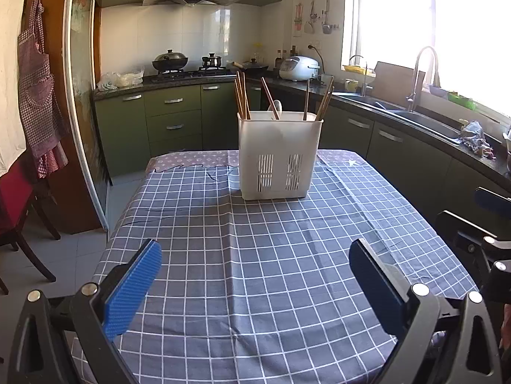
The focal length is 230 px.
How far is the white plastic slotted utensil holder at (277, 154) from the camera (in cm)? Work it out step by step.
Actual size: about 13.9 cm
Opposite edges: (239, 155), (316, 154)
Apparent size = sqrt((316 - 239)^2 + (155 - 154)^2) = 77 px
Depth = focal length * actual size / apparent size = 230 * 13.9 / 77 = 41.5 cm
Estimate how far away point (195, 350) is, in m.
0.19
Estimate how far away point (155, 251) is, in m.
0.10
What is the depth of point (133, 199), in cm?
42.8
